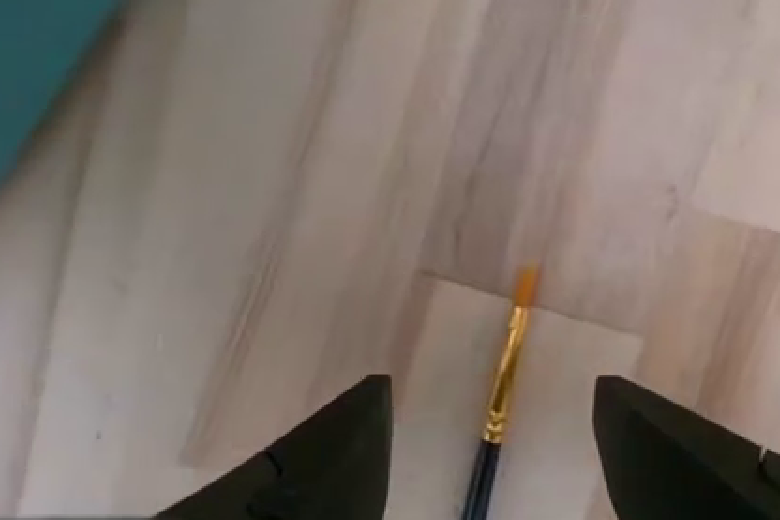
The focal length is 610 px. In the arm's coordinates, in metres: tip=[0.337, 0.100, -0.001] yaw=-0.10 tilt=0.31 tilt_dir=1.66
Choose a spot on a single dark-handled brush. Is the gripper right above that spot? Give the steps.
Single dark-handled brush: at (490, 451)
Going straight down, the gripper lands at: (497, 401)
Error right in the picture ≈ -0.001 m
Error up in the picture ≈ -0.010 m
Picture right, in the arm's axes = (cos(yaw), sin(yaw)) = (cos(-0.10), sin(-0.10)) = (0.995, -0.100)
Picture up, in the arm's axes = (-sin(yaw), cos(yaw)) = (0.100, 0.995)
Move = error right × picture right + error up × picture up = -0.001 × (0.995, -0.100) + (-0.010) × (0.100, 0.995) = (-0.002, -0.010) m
New position = tip + move = (0.337, 0.100) + (-0.002, -0.010) = (0.335, 0.090) m
Length of the move = √((-0.002)² + (-0.010)²) = 0.010 m
Lined up (within 0.02 m)? 0.010 < 0.02, so yes
